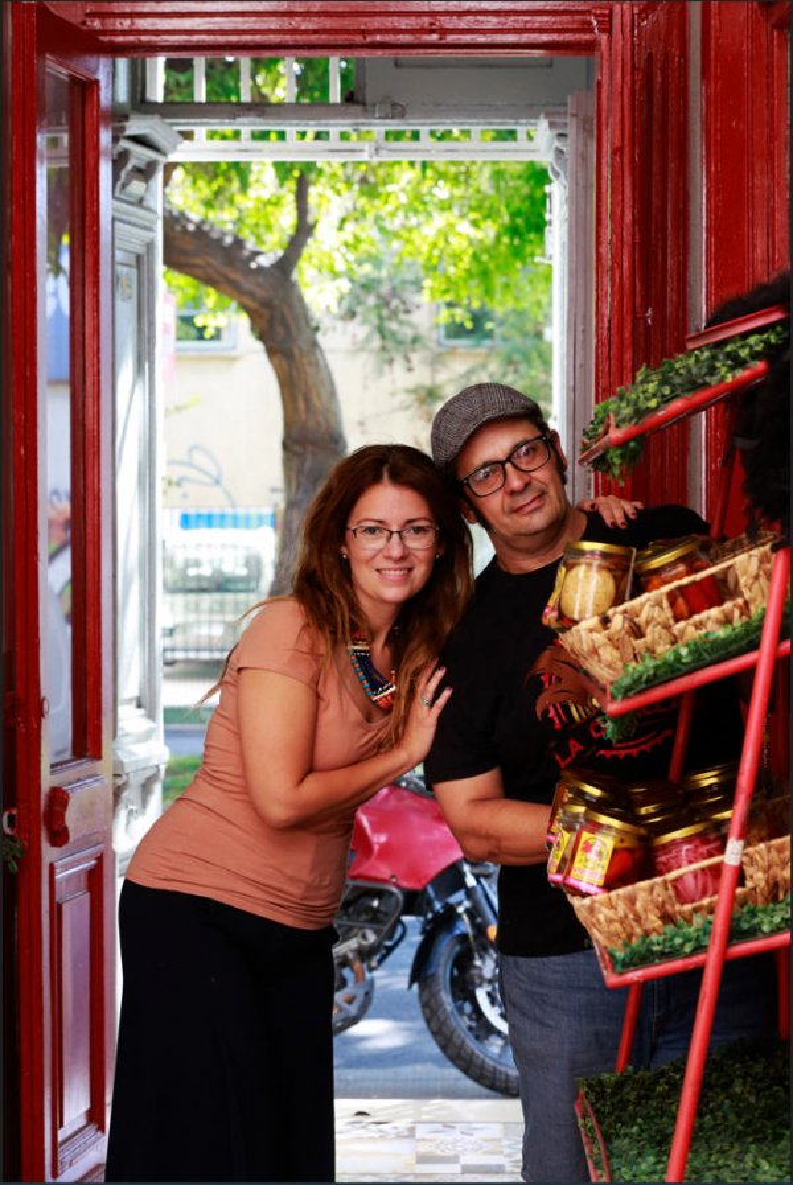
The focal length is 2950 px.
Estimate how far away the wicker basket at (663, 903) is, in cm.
349.5
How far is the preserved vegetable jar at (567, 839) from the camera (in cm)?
360.8
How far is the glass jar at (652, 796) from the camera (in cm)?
374.4
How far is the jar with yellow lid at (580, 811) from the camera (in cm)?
369.8
